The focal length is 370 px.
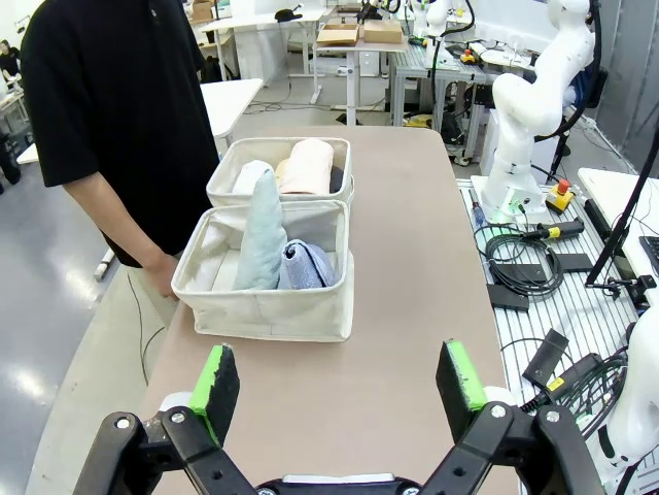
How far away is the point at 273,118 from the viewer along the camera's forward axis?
3.490m

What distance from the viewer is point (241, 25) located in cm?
302.8

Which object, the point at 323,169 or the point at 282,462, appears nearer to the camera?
the point at 282,462

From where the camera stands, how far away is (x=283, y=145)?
856mm

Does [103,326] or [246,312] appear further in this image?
[103,326]

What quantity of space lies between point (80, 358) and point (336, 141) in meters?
1.673

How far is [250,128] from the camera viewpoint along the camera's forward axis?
3331 millimetres

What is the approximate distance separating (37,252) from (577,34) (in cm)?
320.0

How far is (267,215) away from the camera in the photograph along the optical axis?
0.589 m

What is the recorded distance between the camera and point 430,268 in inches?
28.47

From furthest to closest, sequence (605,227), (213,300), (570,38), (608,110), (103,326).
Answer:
(608,110) > (103,326) > (605,227) > (570,38) > (213,300)

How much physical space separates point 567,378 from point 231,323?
680 millimetres

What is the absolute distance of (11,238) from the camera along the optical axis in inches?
89.98

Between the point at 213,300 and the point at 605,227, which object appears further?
the point at 605,227

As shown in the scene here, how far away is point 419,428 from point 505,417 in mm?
472

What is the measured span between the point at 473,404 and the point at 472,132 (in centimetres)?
268.9

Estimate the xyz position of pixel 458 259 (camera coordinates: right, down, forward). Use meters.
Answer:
(0.271, 0.017, 0.737)

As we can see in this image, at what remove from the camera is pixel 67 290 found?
1.900 meters

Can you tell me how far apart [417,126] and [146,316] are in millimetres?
2208

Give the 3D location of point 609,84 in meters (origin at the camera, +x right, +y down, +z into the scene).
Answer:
(2.946, -1.748, 2.809)

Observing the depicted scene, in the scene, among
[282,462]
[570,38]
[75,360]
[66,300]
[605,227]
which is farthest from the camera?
[66,300]

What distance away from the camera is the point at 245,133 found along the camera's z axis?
3.243 meters

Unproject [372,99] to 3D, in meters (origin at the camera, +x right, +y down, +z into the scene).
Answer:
(0.457, -1.549, 3.580)
